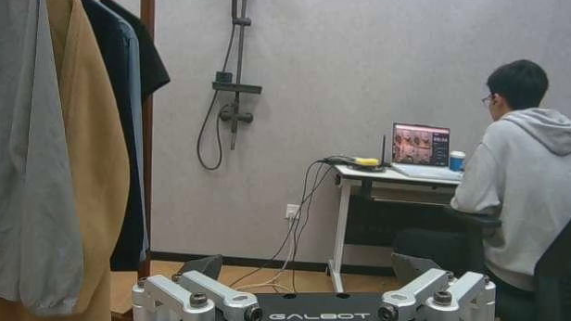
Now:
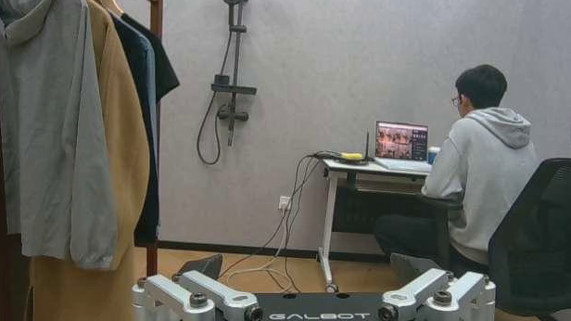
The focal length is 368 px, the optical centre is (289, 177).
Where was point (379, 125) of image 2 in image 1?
[396, 128]
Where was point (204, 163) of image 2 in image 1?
[204, 169]
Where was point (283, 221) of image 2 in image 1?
[290, 231]
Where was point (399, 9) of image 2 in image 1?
[419, 0]
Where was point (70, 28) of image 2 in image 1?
[19, 4]
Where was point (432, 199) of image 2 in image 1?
[464, 213]
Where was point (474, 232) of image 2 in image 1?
[514, 252]
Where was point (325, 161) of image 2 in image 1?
[337, 167]
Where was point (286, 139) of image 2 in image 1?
[294, 142]
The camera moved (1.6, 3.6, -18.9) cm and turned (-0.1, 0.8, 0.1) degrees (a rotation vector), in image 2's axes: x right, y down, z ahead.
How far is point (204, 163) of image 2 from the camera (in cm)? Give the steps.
Match in image 1: (204, 169)
Lens distortion: small
With the camera's turn undone = (204, 169) rotated by (0.1, -0.8, -0.1) degrees = (199, 168)
Parallax in x = 199 − 204 = -5 px, too small to triangulate
Depth by eye ≈ 233.8 cm
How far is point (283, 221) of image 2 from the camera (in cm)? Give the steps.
Match in image 1: (290, 231)
Lens distortion: small
With the camera's turn undone = (290, 231) rotated by (0.1, -0.8, -0.1) degrees = (285, 230)
Parallax in y = 230 − 221 = 9 px, too small to triangulate
Depth by eye ≈ 243.1 cm
